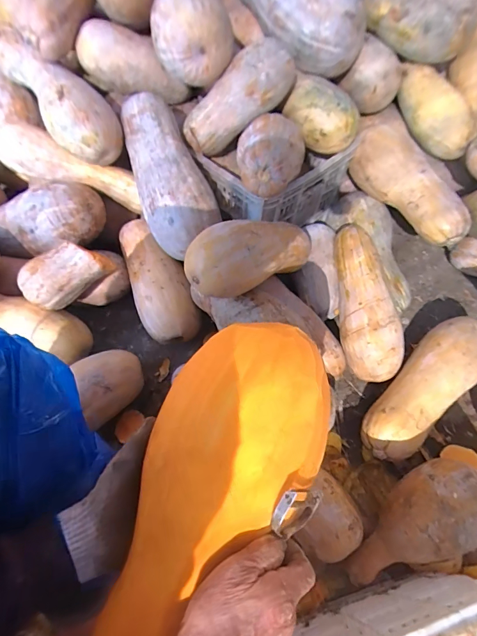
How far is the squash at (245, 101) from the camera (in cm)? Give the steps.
Edge pixels: (191, 147), (287, 51)
Physical size ≈ 29.0 cm
Size in pixels = √((287 - 191)² + (147 - 51)²) = 136 px
Focal length ≈ 370 px
Depth = focal length · physical size / size in pixels = 370 · 29.0 / 136 = 78.9 cm
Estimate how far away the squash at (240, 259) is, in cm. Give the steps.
Edge pixels: (189, 282), (302, 229)
Physical size ≈ 24.4 cm
Size in pixels = √((302 - 189)² + (282 - 229)²) = 125 px
Depth = focal length · physical size / size in pixels = 370 · 24.4 / 125 = 72.2 cm
